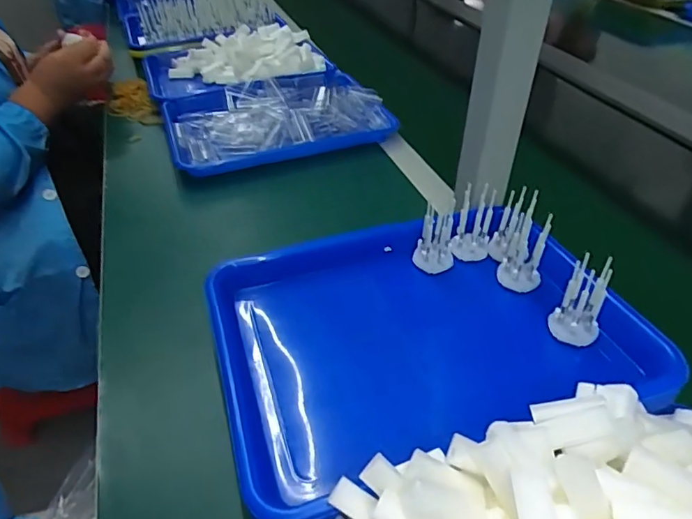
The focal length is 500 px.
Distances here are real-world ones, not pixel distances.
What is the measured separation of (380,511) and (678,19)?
153.5 centimetres

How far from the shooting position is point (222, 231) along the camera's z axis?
76.2cm

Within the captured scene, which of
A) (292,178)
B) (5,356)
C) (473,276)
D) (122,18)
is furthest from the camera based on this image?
(122,18)

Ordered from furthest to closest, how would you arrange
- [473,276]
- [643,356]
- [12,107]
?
[12,107]
[473,276]
[643,356]

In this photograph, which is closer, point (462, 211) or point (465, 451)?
point (465, 451)

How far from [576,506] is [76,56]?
0.954m

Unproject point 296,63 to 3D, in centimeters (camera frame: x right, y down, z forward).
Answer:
(-9.2, -36.0, 92.1)

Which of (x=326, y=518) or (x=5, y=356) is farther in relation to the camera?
(x=5, y=356)

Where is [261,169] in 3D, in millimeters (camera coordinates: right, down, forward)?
(-122, -131, 727)

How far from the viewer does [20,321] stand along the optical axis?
35.28 inches

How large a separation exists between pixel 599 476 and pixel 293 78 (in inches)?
30.10

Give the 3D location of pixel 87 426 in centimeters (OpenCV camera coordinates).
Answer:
(-62.5, 40.3, 120.3)

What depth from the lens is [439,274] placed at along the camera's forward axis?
0.500 m

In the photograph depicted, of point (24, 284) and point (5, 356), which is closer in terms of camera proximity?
point (24, 284)

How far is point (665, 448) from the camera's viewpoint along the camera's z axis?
0.310 meters

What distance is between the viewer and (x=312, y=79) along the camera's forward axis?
884 mm

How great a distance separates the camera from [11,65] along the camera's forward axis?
845 millimetres

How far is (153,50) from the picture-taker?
103.1 cm

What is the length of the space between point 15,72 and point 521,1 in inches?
32.59

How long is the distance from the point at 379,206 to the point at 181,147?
30.6 centimetres

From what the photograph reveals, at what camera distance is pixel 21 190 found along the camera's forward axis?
0.806 metres

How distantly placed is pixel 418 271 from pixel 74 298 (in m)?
0.681

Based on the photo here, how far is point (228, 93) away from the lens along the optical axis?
2.813 feet
